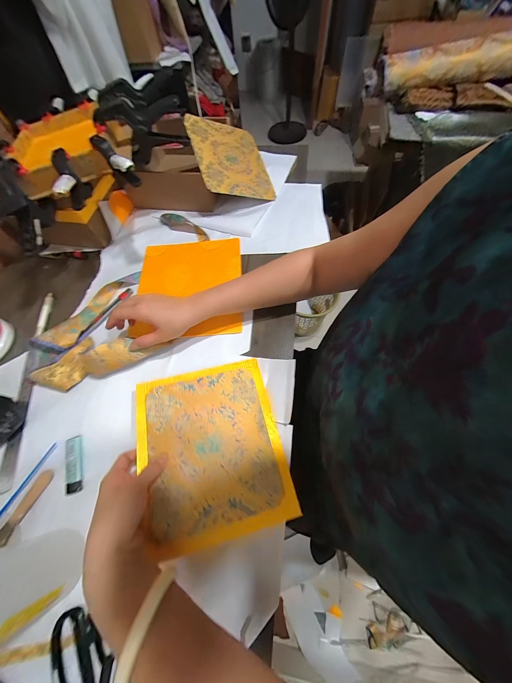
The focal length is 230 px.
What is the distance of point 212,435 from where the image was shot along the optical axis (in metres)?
0.35

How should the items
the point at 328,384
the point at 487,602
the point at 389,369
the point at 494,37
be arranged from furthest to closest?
the point at 494,37
the point at 328,384
the point at 389,369
the point at 487,602

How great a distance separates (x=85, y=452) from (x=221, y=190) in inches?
22.29

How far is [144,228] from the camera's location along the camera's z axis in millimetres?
607

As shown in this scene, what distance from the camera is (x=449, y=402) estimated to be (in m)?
0.15

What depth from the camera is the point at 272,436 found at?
35.2cm

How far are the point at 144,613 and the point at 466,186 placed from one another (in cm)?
45.2

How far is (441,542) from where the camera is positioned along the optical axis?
0.15 metres

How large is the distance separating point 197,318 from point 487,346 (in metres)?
0.34

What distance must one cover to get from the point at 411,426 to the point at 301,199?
603mm

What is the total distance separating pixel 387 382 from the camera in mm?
214

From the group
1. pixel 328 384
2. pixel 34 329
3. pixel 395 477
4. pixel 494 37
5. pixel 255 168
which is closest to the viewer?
pixel 395 477

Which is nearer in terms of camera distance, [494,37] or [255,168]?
[255,168]

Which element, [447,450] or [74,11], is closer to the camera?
[447,450]

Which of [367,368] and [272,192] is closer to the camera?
[367,368]

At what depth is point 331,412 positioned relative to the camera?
0.27 meters

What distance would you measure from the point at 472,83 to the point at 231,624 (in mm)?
1396

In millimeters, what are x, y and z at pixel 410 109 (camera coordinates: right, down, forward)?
(494, -739, 746)

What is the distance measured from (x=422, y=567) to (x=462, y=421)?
101 millimetres

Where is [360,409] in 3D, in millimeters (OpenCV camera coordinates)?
(104, 67, 232)

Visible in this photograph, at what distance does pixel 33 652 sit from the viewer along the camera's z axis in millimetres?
280

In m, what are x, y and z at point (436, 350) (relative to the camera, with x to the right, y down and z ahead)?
(0.130, 0.006, 0.169)

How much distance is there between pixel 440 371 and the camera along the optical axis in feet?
0.53
